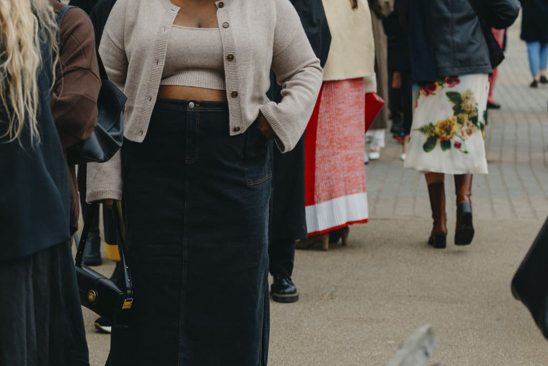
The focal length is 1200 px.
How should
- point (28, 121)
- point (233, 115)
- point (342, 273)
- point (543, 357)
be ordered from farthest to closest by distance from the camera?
point (342, 273) → point (543, 357) → point (233, 115) → point (28, 121)

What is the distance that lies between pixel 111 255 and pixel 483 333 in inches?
76.2

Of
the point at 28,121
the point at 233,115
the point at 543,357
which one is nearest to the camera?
the point at 28,121

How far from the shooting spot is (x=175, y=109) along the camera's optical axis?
13.4 feet

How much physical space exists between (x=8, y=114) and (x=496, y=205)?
6571 mm

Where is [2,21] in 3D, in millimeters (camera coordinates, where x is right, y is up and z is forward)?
(-669, 399, 2928)

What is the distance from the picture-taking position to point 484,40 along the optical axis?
748 centimetres

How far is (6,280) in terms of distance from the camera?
3015 millimetres

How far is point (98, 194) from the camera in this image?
4187 mm

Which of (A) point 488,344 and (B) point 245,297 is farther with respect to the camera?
(A) point 488,344

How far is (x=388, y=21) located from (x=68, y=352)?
8261 millimetres

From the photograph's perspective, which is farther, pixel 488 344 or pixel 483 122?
pixel 483 122

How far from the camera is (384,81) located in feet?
31.1

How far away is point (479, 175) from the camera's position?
1051 centimetres

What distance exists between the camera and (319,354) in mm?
5390

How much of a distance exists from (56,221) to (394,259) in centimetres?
439

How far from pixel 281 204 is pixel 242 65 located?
2215mm

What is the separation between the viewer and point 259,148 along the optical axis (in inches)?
166

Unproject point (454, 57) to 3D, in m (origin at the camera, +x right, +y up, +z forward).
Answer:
(1.09, 0.76, 7.37)

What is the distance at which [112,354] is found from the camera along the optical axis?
4.24m

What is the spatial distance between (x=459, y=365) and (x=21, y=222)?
2.78 metres

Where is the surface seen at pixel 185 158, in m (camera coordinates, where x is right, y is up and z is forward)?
(-0.30, 0.09, 4.09)

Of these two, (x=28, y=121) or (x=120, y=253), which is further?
(x=120, y=253)
